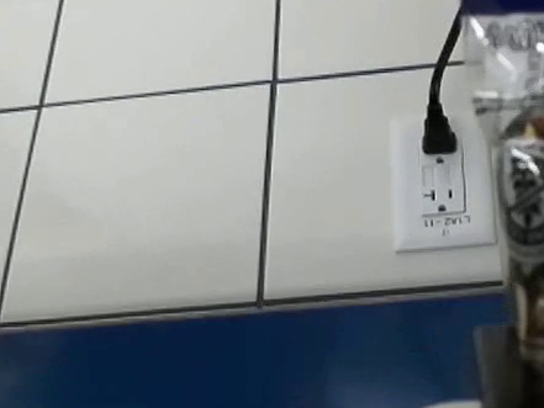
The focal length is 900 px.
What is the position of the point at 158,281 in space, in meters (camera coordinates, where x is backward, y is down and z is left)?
(-0.692, 0.059, 0.082)

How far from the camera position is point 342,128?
721 millimetres

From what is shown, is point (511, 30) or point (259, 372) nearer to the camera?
point (511, 30)

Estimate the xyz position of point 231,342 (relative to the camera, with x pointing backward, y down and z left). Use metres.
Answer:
(-0.261, 0.040, 0.011)

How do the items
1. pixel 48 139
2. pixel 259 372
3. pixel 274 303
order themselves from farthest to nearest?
pixel 48 139
pixel 274 303
pixel 259 372

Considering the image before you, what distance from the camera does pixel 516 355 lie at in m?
0.15

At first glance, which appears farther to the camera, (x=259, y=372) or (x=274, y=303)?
(x=274, y=303)

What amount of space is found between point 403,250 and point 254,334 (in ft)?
1.31

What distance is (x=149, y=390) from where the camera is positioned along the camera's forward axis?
0.26 metres

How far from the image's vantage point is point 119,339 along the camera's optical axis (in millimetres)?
273

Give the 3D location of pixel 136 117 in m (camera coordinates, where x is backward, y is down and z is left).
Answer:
(-0.783, -0.070, 0.108)

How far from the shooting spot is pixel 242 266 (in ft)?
2.23

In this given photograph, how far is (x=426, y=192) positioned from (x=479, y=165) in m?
0.04

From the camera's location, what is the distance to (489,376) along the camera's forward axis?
141mm

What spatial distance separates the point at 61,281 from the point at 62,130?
144mm

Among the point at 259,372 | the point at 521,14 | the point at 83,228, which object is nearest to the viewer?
the point at 521,14

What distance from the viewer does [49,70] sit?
83.7 centimetres

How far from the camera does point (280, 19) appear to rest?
79.9 cm

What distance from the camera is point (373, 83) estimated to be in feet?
2.42

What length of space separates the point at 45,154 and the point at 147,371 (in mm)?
550

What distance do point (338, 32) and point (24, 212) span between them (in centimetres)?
29.3

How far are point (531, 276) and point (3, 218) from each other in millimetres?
668
